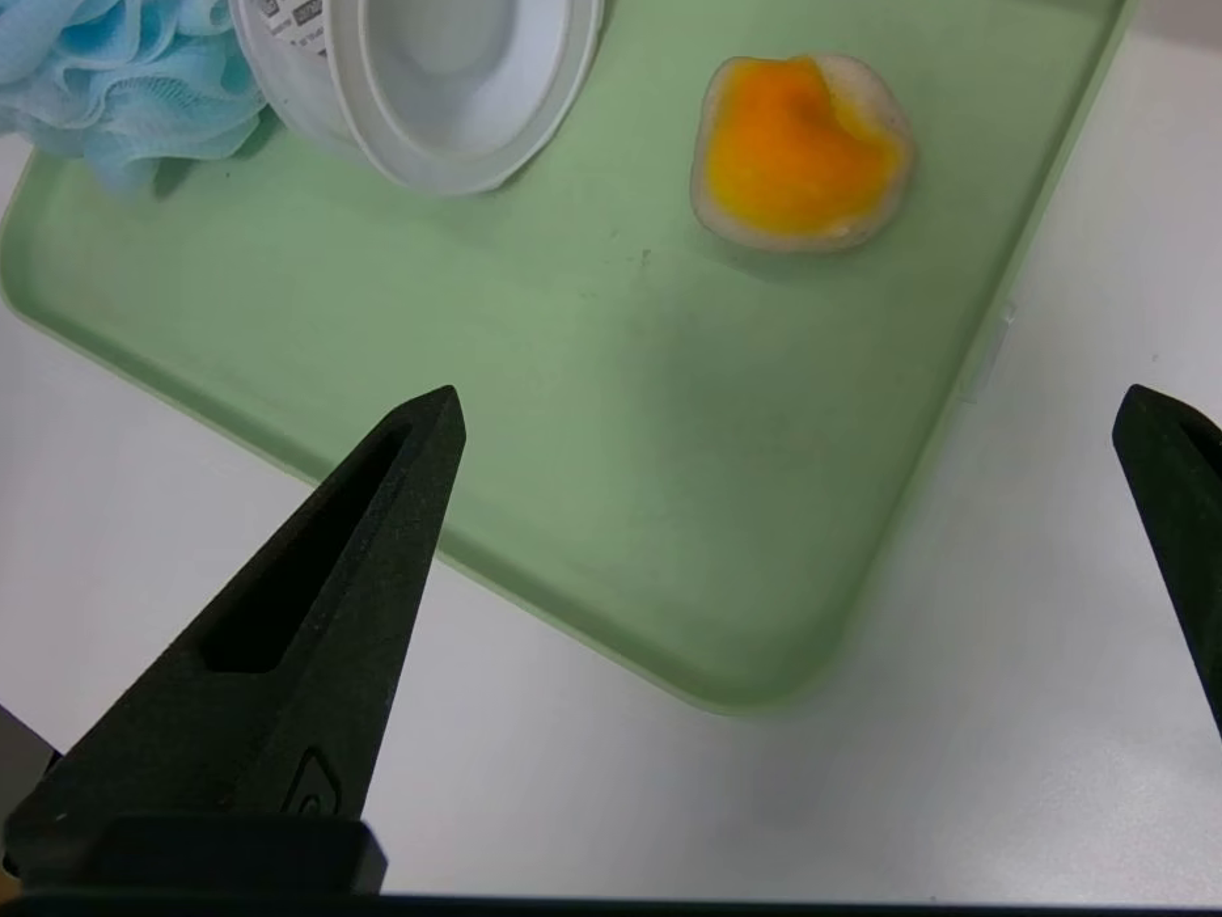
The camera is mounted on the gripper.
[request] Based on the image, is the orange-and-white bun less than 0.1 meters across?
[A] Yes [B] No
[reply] A
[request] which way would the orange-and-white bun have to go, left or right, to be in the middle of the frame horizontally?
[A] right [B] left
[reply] B
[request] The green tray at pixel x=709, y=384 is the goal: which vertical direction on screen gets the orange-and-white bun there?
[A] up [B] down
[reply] B
